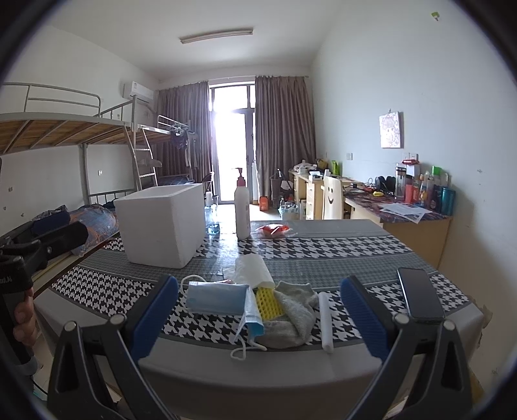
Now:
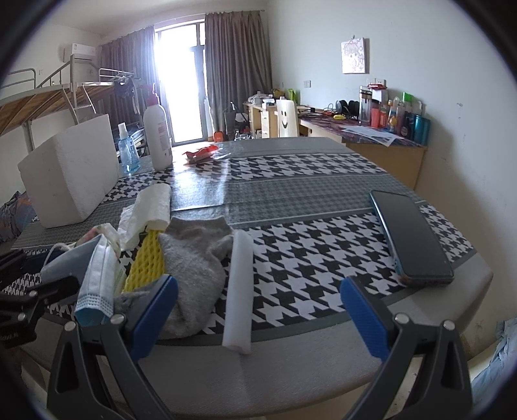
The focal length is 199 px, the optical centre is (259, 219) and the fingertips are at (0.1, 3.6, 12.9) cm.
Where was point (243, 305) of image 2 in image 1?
[329, 330]
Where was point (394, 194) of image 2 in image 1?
[414, 269]
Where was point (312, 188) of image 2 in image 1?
[360, 267]
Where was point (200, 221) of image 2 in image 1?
[297, 285]
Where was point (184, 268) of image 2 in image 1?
[297, 310]
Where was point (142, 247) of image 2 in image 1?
[258, 296]
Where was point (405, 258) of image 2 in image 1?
[413, 308]
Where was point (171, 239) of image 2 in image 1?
[283, 294]
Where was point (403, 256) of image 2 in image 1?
[412, 307]
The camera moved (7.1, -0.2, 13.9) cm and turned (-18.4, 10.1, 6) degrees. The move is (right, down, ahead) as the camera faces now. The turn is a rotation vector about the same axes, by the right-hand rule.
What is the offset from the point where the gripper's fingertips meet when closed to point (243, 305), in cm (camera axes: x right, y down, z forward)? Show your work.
Same point in image 1: (329, 330)
Lens distortion: too large to triangulate
Depth by eye ~ 12.8 cm
Right of the camera ~ -1.1 cm
Down from the camera ~ 5.9 cm
From the fingertips = (right, down, depth) - fingertips = (-1.1, 5.9, 12.8) - (0.1, 3.6, 12.9) = (-1.2, 2.3, -0.1) cm
Between the fingers? no
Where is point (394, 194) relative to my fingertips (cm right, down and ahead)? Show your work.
Same point in image 1: (414, 269)
Lens distortion: too large to triangulate
Depth by eye ~ 24.4 cm
Right of the camera ~ 20.3 cm
Down from the camera ~ -3.8 cm
From the fingertips = (right, down, depth) - fingertips = (20.3, -3.8, 24.4) - (0.1, 3.6, 12.9) = (20.2, -7.4, 11.5) cm
Between the fingers? no
